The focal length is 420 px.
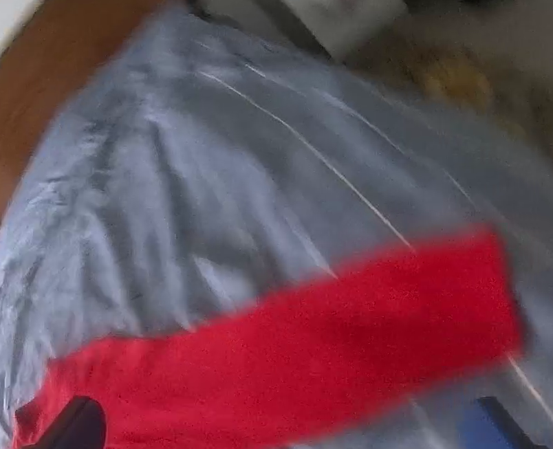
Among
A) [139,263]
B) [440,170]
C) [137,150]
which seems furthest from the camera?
[137,150]

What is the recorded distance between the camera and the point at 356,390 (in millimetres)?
207

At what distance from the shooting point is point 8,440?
1.728 ft

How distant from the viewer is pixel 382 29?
158.1cm

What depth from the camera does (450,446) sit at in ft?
0.522

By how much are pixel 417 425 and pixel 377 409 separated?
25mm

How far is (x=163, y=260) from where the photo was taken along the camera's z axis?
0.433m

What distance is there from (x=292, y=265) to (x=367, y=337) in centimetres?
8.8

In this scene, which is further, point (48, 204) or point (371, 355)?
point (48, 204)

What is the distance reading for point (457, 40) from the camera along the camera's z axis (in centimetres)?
126.0

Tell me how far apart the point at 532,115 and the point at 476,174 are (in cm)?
88.8

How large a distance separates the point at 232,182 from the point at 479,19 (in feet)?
4.363

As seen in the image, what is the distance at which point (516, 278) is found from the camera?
184 mm

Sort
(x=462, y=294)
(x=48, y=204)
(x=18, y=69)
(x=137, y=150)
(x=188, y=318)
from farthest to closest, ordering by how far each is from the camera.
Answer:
(x=18, y=69) > (x=48, y=204) > (x=137, y=150) > (x=188, y=318) > (x=462, y=294)

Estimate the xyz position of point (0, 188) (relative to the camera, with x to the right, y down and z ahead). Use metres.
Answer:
(-1.280, -0.205, 1.678)

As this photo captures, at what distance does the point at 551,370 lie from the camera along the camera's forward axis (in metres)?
0.149

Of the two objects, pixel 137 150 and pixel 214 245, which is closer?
pixel 214 245

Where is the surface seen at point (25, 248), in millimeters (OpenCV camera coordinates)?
(-844, 58, 1250)

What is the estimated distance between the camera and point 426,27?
4.627 ft

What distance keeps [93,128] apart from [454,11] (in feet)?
4.452

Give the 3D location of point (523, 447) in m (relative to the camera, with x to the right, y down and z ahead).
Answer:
(0.051, 0.044, 0.068)

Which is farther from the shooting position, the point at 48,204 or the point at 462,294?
the point at 48,204

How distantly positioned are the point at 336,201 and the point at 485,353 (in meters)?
0.150
